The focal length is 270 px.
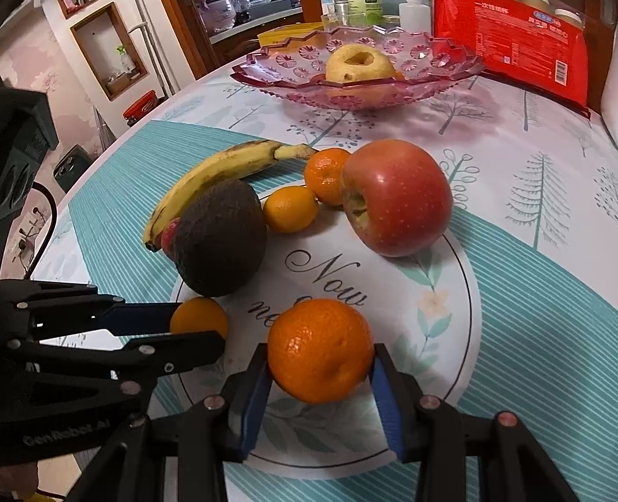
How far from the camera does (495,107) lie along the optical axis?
25.0 cm

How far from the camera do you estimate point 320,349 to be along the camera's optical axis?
0.092 m

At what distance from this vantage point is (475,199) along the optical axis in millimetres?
176

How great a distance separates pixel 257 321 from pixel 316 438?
0.076 metres

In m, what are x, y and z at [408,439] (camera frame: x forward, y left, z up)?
(0.056, -0.026, -0.050)

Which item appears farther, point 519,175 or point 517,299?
point 519,175

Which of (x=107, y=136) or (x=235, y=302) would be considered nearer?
(x=235, y=302)

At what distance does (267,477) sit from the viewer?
105 millimetres

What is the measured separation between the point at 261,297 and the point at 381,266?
7.7 cm

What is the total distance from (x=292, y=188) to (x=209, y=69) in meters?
1.334

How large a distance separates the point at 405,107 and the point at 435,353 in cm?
25.8

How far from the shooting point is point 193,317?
138 millimetres

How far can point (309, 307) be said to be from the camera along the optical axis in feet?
0.347

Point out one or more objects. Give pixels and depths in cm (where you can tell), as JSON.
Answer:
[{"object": "larger mandarin", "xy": [319, 349], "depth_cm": 9.2}, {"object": "red snack bag", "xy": [511, 39]}]

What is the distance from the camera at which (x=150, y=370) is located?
86 mm

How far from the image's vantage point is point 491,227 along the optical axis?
6.32 inches

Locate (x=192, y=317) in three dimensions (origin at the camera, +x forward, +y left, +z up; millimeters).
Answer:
(137, 65, -36)
